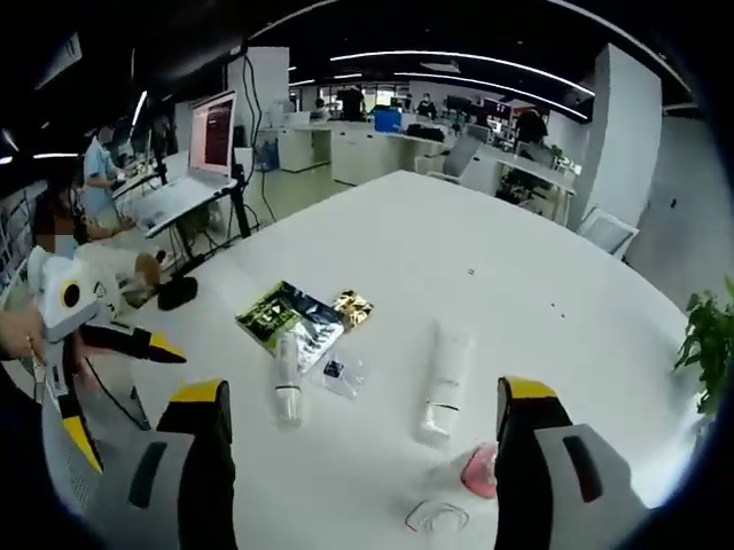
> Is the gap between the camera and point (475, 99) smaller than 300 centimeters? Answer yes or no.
No.
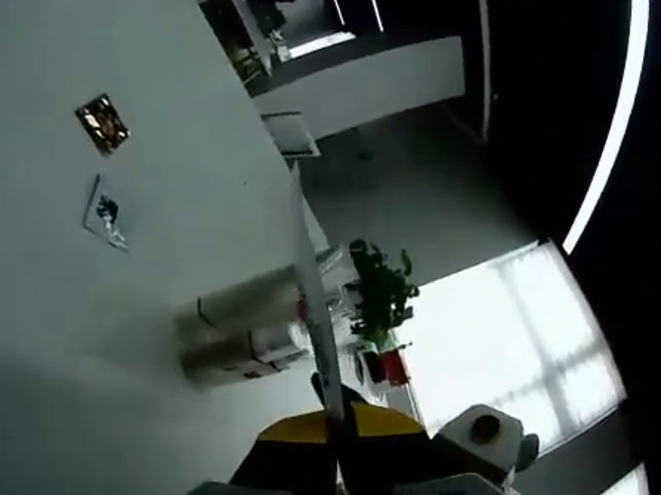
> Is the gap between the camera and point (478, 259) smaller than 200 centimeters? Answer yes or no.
No.
